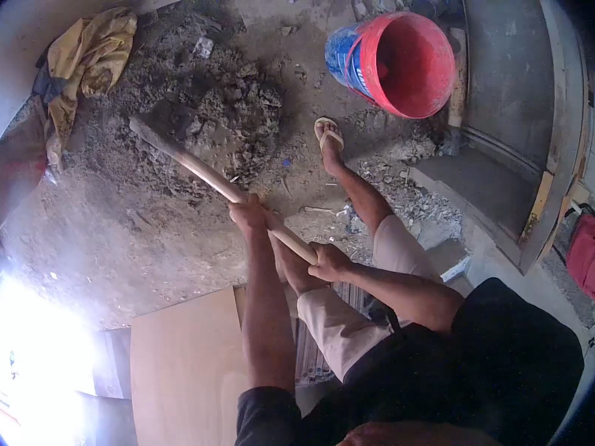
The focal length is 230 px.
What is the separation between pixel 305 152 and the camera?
935 mm

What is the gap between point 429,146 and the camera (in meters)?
0.992

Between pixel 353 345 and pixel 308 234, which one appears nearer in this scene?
pixel 353 345

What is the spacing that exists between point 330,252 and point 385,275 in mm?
152

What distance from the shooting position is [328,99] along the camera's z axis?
0.795 meters

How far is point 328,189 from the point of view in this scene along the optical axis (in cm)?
109.2

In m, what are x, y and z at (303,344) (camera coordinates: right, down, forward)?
(0.048, 0.737, 1.248)

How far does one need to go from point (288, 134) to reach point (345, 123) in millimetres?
245

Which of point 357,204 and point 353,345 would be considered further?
point 357,204

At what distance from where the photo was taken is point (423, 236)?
1509 mm

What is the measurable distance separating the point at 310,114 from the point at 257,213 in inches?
21.24

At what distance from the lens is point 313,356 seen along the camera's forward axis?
120.3cm

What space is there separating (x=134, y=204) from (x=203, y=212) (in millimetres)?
336

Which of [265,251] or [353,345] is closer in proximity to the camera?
[265,251]

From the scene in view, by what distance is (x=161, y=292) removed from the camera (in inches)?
45.58

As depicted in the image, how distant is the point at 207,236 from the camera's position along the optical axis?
1029 mm

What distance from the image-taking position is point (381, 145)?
3.236 ft

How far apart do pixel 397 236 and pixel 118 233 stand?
1184 millimetres

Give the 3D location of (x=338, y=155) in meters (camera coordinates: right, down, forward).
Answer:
(0.166, -0.267, 0.872)

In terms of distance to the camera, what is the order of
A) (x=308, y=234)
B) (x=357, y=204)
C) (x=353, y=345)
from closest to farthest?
1. (x=353, y=345)
2. (x=357, y=204)
3. (x=308, y=234)

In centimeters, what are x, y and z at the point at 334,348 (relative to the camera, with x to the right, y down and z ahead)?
(11.0, 35.9, 58.1)

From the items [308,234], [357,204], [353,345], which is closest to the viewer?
[353,345]

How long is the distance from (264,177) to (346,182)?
0.355 m
